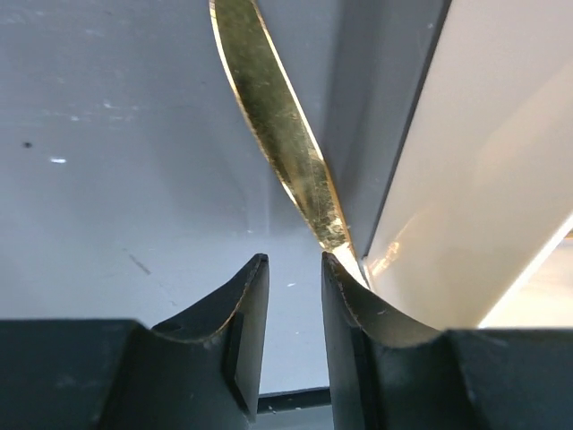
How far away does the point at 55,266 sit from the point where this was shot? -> 15.5 cm
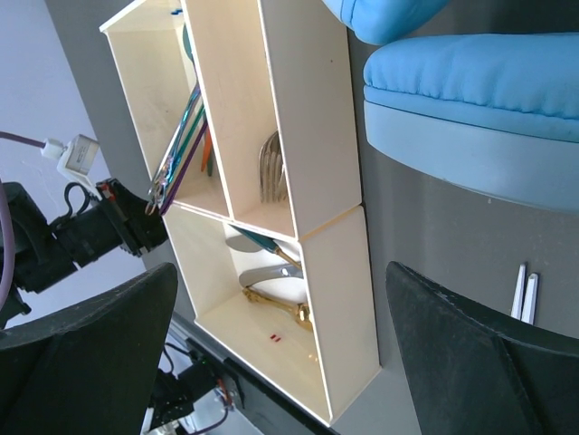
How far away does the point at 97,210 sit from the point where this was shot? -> 40.8 cm
